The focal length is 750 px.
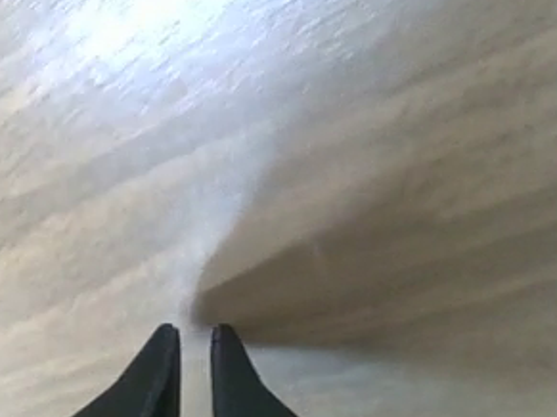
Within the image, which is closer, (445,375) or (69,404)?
(445,375)

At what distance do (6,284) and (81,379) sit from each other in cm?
2.9

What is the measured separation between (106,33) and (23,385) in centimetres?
9.8

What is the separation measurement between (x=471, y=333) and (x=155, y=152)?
6.5 centimetres

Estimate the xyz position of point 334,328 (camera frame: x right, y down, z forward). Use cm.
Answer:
(1.0, 2.3, 14.3)

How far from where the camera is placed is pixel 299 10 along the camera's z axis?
0.118 meters

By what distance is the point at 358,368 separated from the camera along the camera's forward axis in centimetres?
14.5

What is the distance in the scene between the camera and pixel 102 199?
0.148 metres

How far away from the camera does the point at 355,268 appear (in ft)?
0.445

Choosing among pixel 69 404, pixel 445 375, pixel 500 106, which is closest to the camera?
pixel 500 106

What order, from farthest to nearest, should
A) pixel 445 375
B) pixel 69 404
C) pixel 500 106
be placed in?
pixel 69 404, pixel 445 375, pixel 500 106

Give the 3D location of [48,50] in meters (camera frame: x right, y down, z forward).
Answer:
(-0.042, -0.029, 0.136)

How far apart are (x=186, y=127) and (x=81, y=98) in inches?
0.85

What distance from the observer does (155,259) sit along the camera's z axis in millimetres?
150

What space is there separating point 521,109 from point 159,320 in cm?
8.4

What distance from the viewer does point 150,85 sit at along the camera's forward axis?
0.133 meters

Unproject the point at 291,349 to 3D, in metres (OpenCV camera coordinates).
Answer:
(0.002, 0.028, 0.149)

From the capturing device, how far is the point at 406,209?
0.127m

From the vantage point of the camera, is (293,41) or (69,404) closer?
(293,41)

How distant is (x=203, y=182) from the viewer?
138 millimetres

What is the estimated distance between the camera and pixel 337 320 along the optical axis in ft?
0.465
